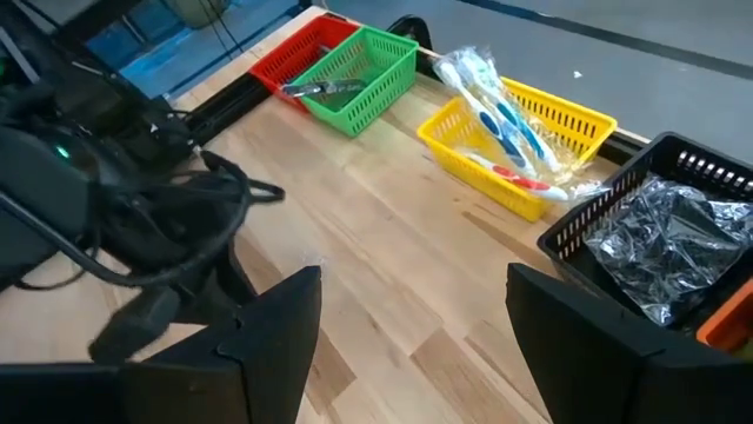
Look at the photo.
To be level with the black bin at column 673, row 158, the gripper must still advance 8.6 inches.
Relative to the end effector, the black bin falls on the right.
